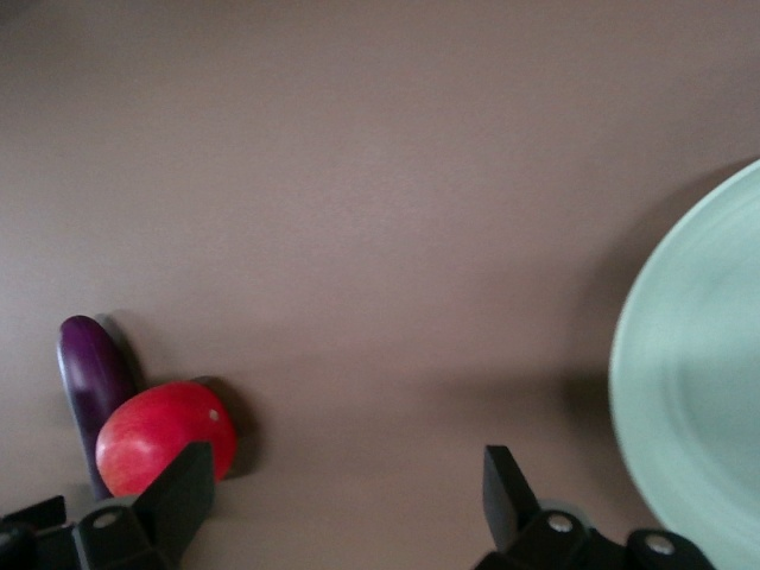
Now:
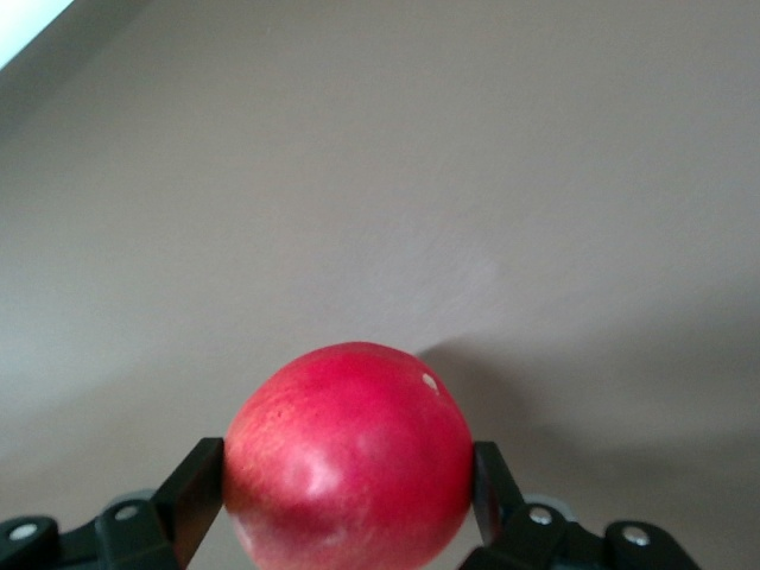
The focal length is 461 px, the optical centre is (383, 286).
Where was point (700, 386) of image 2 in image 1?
[371, 413]
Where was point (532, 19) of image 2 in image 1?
[317, 138]
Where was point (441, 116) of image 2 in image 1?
[249, 193]
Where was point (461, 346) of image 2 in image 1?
[245, 359]
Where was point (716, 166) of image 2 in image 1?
[404, 283]
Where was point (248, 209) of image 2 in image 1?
[109, 223]
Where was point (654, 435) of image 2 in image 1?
[344, 435]
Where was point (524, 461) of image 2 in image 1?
[274, 437]
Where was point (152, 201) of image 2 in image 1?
[30, 192]
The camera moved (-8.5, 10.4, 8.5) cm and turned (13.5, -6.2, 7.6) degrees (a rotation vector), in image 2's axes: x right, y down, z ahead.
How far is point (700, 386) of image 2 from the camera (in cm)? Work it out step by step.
Match in image 1: (371, 413)
Lens distortion: small
Without the rotation = (371, 413) rotated by (-13.5, 6.2, -7.6) degrees = (449, 538)
Shift in x = 449 − 700 = -251 px
Pixels from centre = 449 − 383 = 66 px
Depth = (focal length × move right − pixels from centre × move ahead) ÷ shift = (461 × (-8.5) − 66 × 8.5) ÷ (-251) = (-3918.5 − 561) ÷ (-251) = -4479.5 ÷ (-251) = 17.8 cm
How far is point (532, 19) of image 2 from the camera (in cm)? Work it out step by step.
Match in image 1: (317, 138)
Lens distortion: small
Without the rotation = (317, 138) rotated by (-13.5, 6.2, -7.6) degrees = (358, 258)
Shift in y = 258 − 19 = 239 px
Pixels from centre = 258 − 286 = -28 px
Depth = (focal length × move down − pixels from centre × move ahead) ÷ shift = (461 × 10.4 − (-28) × 8.5) ÷ 239 = (4794.4 − (-238)) ÷ 239 = 5032.4 ÷ 239 = 21.1 cm
